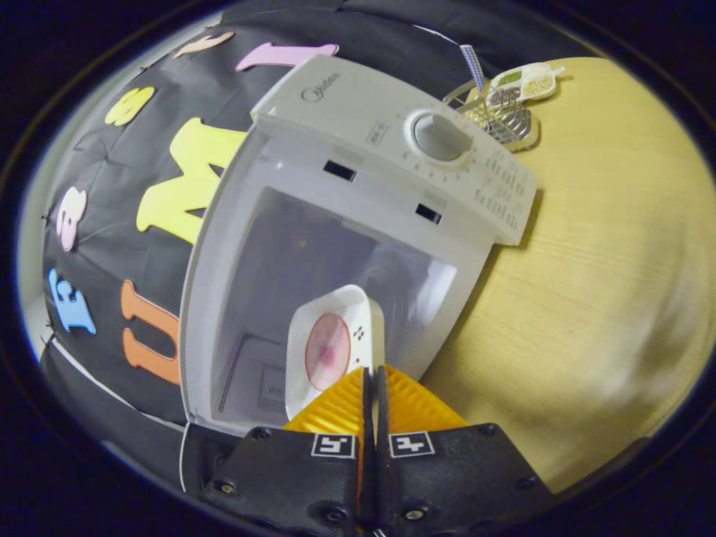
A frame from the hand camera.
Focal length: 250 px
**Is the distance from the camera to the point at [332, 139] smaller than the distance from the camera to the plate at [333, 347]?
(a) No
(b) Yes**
(b)

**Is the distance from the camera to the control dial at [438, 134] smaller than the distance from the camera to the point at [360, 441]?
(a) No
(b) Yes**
(a)

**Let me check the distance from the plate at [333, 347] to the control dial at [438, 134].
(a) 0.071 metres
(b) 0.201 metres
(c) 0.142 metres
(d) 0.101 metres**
(b)

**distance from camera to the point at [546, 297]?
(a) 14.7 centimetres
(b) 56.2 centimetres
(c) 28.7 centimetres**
(a)

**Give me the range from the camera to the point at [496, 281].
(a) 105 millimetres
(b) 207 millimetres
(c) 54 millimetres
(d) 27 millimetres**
(b)

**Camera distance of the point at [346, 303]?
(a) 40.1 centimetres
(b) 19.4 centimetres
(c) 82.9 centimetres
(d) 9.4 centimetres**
(b)

